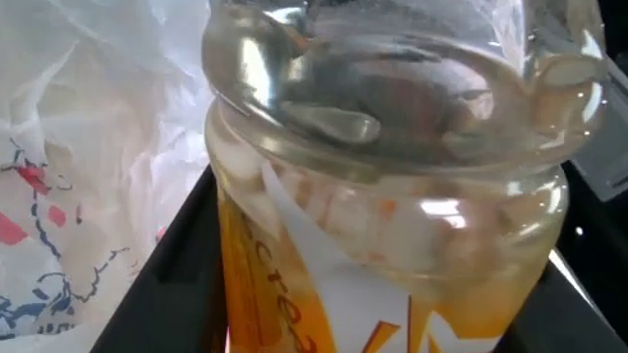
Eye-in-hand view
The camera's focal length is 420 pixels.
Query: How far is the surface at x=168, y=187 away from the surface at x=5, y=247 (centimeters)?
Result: 12.2 cm
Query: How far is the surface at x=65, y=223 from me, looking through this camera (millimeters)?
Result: 318 mm
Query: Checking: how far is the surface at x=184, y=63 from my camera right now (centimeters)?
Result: 31.1 cm
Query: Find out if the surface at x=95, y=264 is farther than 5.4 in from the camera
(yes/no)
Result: Yes
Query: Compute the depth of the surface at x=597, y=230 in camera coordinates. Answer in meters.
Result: 3.497 m
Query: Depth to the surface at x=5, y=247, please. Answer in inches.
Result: 9.7 in
